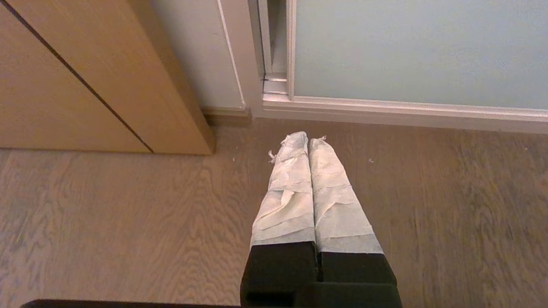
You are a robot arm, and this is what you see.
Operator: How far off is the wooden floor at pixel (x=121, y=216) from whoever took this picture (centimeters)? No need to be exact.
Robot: It's 73 centimeters away.
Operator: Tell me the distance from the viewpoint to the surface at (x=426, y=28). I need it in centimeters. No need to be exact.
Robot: 53 centimeters from the camera.
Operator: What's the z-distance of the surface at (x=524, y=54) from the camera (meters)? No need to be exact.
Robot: It's roughly 0.56 meters from the lens.
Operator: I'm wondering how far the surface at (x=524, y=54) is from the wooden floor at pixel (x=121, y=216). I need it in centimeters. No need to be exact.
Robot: I'd say 95 centimeters.
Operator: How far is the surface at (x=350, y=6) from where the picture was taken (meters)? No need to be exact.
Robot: 0.50 meters.
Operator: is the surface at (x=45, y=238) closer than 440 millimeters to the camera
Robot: no
